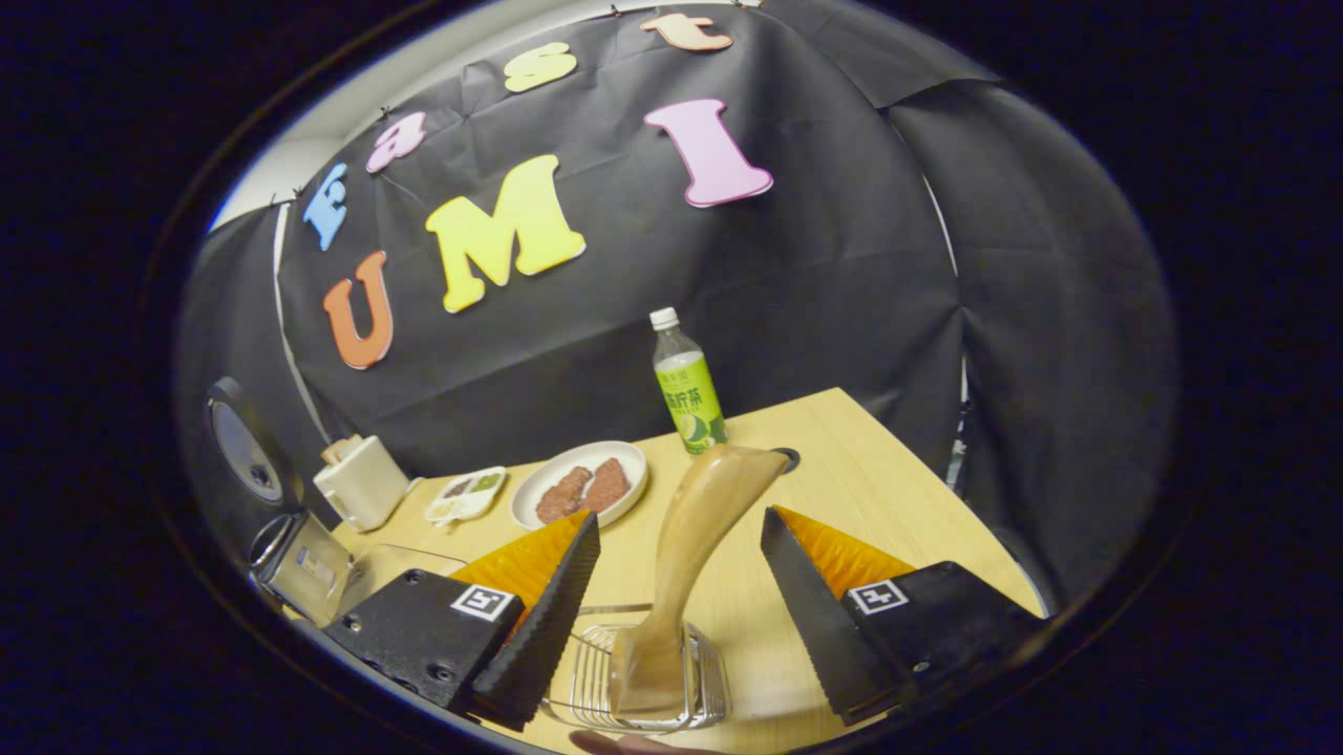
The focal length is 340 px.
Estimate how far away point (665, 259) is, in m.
0.591
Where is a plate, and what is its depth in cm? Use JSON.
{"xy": [590, 454], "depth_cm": 51.5}
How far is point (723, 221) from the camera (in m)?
0.564
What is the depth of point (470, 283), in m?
0.609
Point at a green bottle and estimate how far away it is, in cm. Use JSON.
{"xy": [678, 354], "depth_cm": 40.2}
